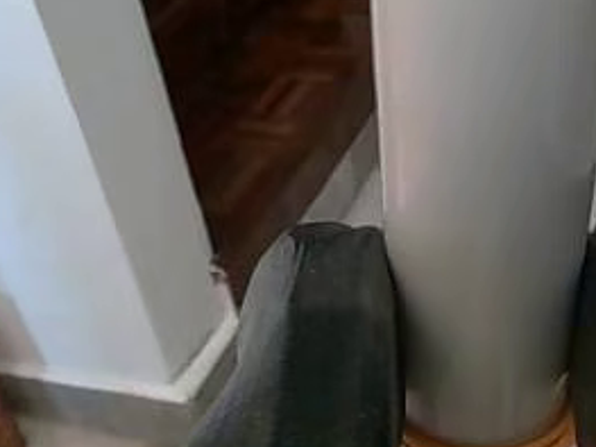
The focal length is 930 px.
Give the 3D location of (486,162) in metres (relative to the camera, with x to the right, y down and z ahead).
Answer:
(0.016, -0.005, 0.078)

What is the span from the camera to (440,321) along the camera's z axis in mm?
89

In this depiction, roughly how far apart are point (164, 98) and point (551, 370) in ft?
2.964

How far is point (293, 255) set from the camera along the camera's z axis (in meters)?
0.093

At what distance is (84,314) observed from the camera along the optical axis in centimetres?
105.8

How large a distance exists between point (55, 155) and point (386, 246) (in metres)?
0.865

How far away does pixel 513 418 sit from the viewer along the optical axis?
0.317 ft

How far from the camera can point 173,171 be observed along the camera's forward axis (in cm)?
100.4

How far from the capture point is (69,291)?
3.420 ft

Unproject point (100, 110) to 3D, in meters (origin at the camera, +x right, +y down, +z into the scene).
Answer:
(-0.182, -0.106, 0.889)

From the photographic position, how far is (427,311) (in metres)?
0.089

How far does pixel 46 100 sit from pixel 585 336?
0.843 m

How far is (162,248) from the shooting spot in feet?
3.304

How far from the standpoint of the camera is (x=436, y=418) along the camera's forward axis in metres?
0.098

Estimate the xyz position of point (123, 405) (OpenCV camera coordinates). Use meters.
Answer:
(-0.202, 0.213, 1.120)
